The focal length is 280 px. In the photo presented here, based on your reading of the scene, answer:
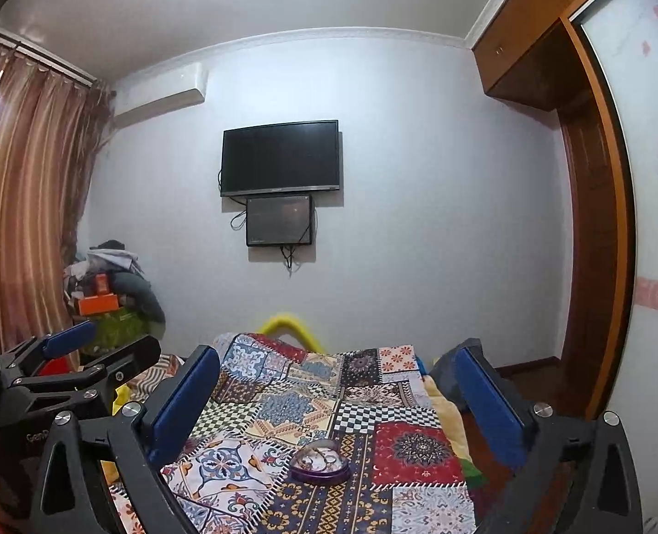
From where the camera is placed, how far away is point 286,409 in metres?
0.58

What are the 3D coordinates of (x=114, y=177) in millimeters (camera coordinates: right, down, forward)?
(-1719, -723, 1710)

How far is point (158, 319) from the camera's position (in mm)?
1725

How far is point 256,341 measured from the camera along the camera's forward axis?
0.97 m

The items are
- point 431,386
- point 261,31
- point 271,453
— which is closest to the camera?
point 271,453

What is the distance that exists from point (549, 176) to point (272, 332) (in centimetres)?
225.2

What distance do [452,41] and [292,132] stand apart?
1447 millimetres

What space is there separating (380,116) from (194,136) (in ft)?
4.13

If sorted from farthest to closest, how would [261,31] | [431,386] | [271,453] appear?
[261,31], [431,386], [271,453]

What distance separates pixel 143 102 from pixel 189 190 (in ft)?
2.90

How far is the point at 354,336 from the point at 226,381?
1047 mm

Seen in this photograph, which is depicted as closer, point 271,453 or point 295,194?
point 271,453

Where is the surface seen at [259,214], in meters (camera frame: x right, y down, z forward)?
(-0.408, -0.304, 1.607)

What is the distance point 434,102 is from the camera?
1.56 metres

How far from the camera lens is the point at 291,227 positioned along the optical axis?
160.5 centimetres

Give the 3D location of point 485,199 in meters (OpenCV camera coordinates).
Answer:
(1.001, -0.436, 1.594)

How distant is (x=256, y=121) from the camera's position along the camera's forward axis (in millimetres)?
1632

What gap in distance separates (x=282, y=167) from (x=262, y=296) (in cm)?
78.5

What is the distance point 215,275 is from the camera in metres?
1.72

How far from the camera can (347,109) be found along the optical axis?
1598 millimetres

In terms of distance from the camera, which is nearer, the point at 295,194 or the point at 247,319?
the point at 295,194

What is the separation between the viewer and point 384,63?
5.099ft

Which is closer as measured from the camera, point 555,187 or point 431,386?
point 431,386
